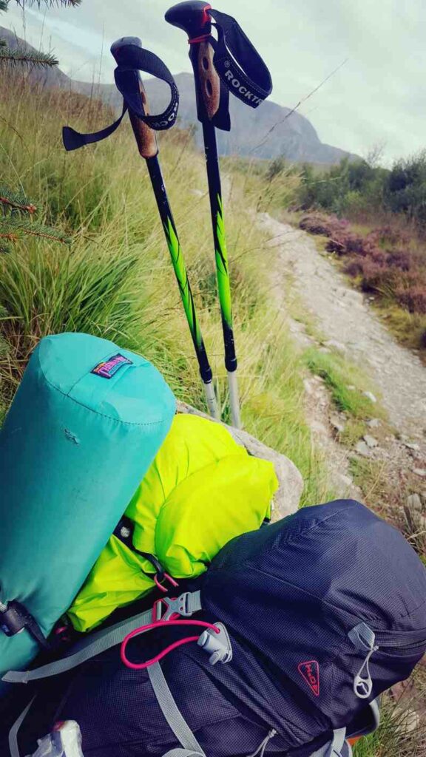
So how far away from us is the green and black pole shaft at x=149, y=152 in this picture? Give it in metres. It's 0.804 m away.
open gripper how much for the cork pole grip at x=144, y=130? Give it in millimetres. 32 mm, roughly.
